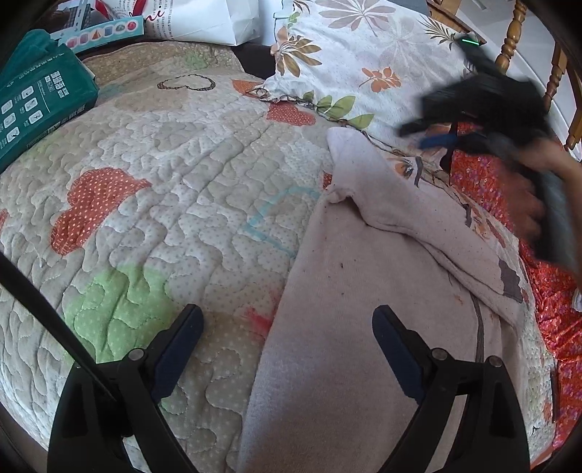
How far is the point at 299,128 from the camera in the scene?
31.0 centimetres

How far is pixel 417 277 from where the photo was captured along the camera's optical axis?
0.643 feet

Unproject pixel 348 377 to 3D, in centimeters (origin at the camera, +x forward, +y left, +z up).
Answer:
(11.5, -3.6, -8.7)

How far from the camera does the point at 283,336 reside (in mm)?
121

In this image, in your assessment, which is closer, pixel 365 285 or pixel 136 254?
pixel 136 254

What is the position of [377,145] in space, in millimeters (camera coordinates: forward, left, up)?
(365, -157, 168)

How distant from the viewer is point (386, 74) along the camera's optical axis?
0.314 meters

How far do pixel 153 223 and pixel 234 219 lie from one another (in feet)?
0.200

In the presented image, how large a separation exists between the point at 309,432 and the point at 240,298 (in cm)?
9.1

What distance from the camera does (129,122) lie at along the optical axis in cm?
19.1

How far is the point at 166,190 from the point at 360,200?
172 mm

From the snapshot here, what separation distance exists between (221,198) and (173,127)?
5.07 inches

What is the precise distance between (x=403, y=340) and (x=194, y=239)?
135 mm

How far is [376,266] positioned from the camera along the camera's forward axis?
0.617ft

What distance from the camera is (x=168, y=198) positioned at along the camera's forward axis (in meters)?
0.152

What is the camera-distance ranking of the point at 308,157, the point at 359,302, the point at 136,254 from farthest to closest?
the point at 308,157 → the point at 359,302 → the point at 136,254

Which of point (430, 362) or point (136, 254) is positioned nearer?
point (430, 362)

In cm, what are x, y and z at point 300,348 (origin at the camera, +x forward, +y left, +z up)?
(11.9, -0.5, -6.5)

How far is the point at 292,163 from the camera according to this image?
0.816 feet

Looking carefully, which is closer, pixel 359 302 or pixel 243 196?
pixel 359 302

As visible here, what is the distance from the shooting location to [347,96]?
344mm

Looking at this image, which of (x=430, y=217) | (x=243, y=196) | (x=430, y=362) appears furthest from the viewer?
(x=430, y=217)

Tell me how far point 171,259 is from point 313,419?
5.00 inches
